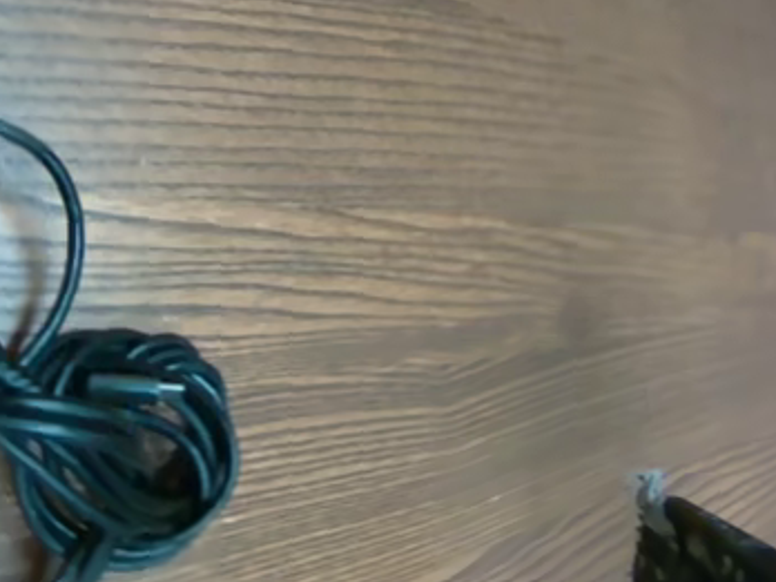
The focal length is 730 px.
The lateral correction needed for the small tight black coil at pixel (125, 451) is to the left.
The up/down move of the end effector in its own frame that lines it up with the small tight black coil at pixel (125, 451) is 7.8cm down.
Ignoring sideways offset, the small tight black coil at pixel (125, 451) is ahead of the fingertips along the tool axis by 10.7cm.
